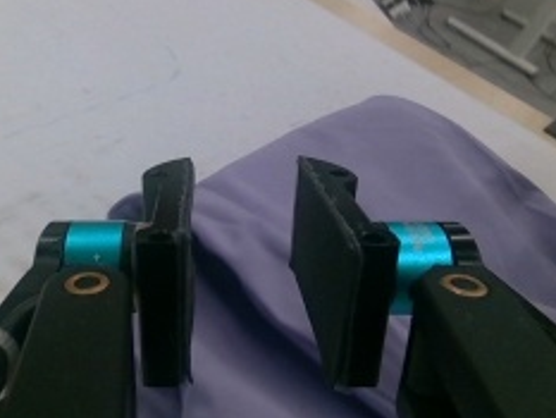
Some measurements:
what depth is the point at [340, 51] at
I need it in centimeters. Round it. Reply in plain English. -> The z-distance from the camera to the point at [340, 51] is 39 cm.
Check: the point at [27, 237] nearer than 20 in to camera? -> Yes.
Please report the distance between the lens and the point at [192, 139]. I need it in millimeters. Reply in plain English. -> In this image, the depth of the point at [192, 139] is roughly 250 mm.
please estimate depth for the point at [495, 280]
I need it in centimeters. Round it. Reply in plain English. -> The distance from the camera to the point at [495, 280] is 8 cm.
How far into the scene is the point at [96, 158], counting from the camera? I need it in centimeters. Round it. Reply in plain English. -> The distance between the lens and the point at [96, 158] is 22 cm.
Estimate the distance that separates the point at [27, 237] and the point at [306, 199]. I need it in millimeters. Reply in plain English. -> The point at [306, 199] lies at a distance from the point at [27, 237] of about 117 mm.
